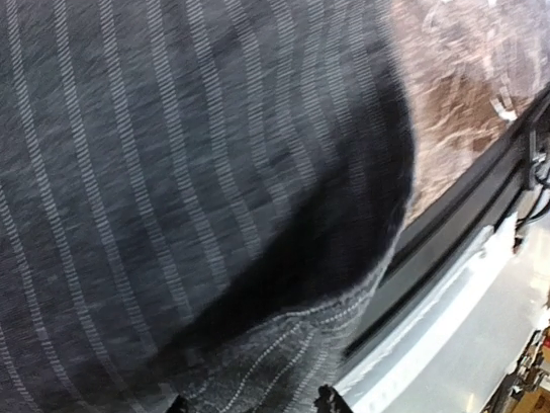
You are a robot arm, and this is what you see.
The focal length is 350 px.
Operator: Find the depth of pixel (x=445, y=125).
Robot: 16.4 cm
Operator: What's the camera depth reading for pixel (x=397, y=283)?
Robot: 16.7 cm
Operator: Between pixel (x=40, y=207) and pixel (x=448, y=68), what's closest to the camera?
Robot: pixel (x=40, y=207)
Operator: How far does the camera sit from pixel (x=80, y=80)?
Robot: 6.9 cm
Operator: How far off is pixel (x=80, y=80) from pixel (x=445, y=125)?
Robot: 16.5 cm
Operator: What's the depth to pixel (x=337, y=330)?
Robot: 11.2 cm
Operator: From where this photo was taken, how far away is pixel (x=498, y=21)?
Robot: 19.3 cm
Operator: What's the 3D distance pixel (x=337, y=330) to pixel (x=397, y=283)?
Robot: 6.9 cm
